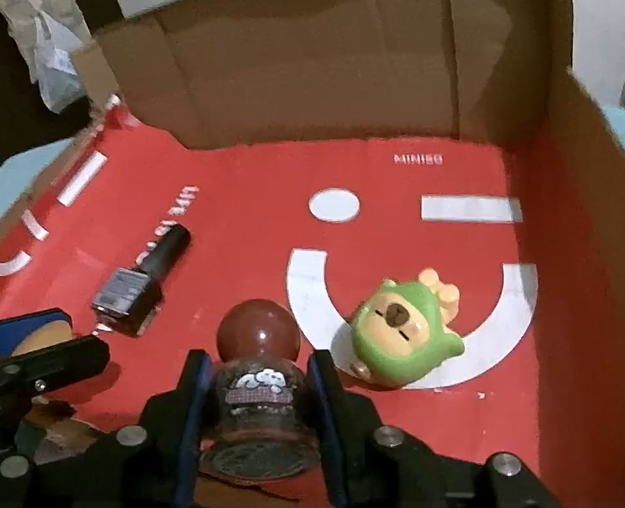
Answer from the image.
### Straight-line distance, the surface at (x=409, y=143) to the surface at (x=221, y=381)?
Straight line: 240mm.

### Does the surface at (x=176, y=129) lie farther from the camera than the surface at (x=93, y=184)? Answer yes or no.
yes

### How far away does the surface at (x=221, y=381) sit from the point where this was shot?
About 102mm from the camera.

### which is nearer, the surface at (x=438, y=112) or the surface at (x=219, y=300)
Should be the surface at (x=219, y=300).

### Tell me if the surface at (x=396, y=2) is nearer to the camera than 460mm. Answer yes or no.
yes

